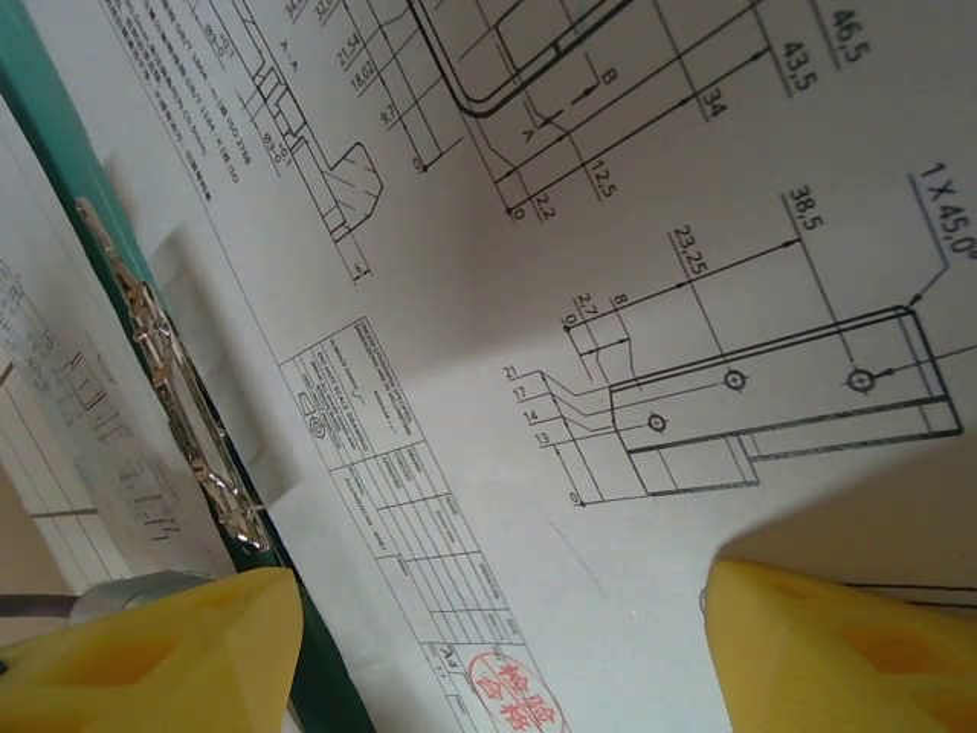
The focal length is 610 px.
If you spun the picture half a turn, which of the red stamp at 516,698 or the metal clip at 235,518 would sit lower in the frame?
The metal clip
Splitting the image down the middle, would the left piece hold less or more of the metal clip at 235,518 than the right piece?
More
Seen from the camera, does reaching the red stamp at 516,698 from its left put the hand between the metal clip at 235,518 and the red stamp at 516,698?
Yes
